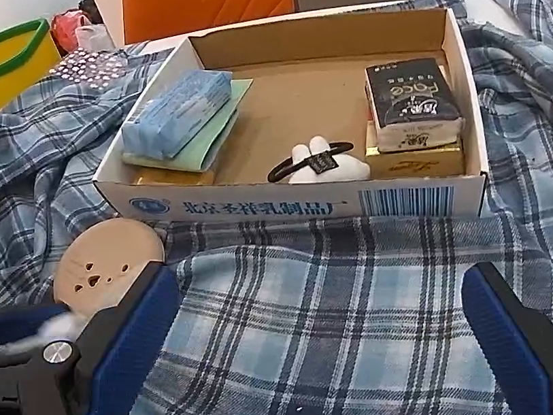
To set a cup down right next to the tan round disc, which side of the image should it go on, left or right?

Left

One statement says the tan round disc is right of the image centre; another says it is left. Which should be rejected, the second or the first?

The first

